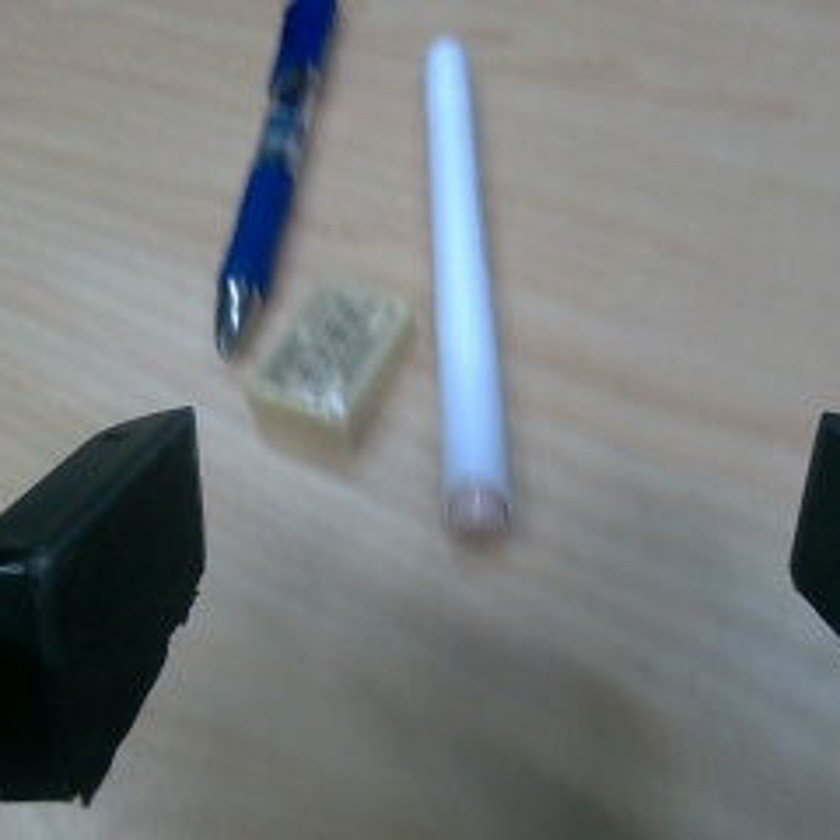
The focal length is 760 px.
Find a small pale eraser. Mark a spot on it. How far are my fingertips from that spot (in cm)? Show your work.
Where the fingertips would meet: at (481, 477), depth ≈ 11.2 cm
Small pale eraser: at (330, 355), depth ≈ 15.4 cm
Ahead = object depth - fingertip depth = 15.4 - 11.2 = 4.2 cm
Right of the fingertips ≈ -2.7 cm
Down from the fingertips ≈ -2.2 cm
Total distance = √(ahead² + right² + down²) = √(4.2² + (-2.7)² + (-2.2)²) = 5.5 cm
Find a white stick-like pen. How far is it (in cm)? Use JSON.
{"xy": [467, 278], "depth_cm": 16.7}
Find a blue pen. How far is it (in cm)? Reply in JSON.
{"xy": [278, 166], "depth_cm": 18.7}
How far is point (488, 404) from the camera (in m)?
0.15
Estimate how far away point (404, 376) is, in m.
0.16
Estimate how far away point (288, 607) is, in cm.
13.7
